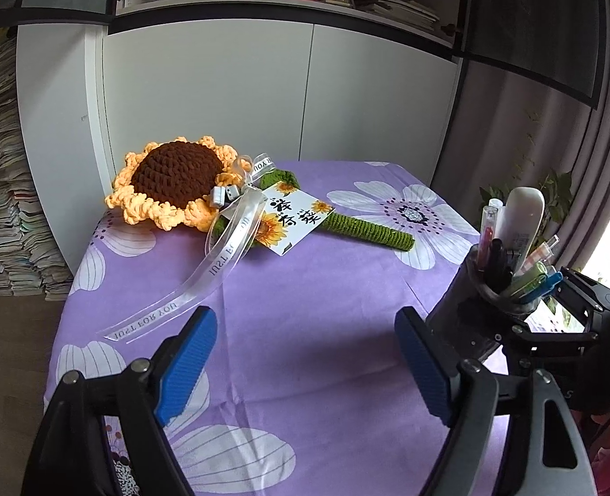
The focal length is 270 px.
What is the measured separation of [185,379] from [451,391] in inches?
3.35

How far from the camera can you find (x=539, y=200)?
0.11m

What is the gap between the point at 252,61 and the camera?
522 mm

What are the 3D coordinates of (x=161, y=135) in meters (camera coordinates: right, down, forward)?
(-0.358, -0.275, 0.566)

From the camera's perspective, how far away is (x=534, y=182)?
22.38 inches

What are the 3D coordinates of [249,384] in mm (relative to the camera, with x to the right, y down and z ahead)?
(-42, 104, 184)

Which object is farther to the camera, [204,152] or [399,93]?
[399,93]

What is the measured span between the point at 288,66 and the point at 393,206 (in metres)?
0.44

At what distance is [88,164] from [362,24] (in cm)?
78.5

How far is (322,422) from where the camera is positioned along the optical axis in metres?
0.17

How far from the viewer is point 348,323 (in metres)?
0.24

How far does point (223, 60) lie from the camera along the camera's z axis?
0.50 m

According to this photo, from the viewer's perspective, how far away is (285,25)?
480mm

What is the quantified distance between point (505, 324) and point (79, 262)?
37.84 inches

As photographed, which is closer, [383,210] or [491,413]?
[491,413]

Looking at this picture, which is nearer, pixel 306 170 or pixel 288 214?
pixel 288 214

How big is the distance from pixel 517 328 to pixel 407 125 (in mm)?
806

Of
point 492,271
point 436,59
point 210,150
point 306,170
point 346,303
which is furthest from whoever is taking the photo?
point 436,59

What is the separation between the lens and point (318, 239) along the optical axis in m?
0.33

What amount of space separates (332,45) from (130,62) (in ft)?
1.64

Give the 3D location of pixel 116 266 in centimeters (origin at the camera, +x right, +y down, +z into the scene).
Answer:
(-21.6, 2.3, 25.6)

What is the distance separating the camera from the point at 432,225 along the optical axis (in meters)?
0.39

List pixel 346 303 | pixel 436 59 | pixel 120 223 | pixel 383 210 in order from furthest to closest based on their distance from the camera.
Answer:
pixel 436 59 → pixel 383 210 → pixel 120 223 → pixel 346 303
